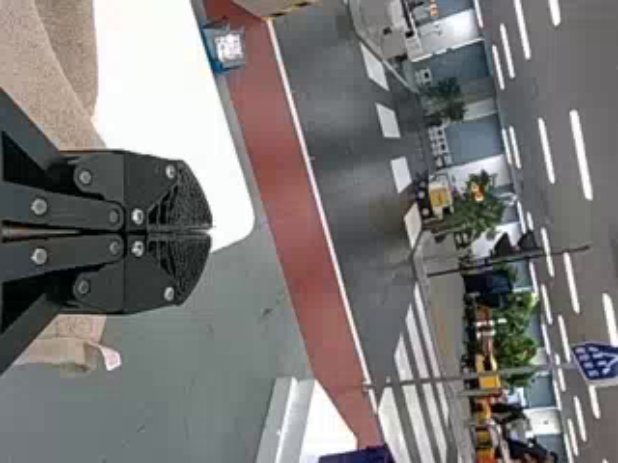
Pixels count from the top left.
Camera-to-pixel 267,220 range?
About 245 centimeters
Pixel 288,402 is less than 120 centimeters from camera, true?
No
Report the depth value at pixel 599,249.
About 570 centimeters
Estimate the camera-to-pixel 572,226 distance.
About 710 centimeters
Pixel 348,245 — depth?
About 377 centimeters
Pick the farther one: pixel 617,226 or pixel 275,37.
Pixel 617,226
